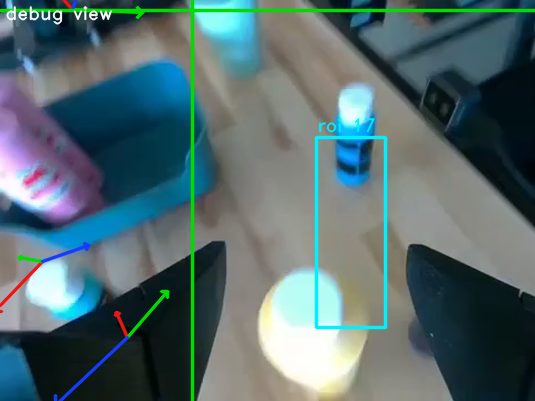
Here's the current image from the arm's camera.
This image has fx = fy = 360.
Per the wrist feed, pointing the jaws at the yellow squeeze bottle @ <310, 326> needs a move down.
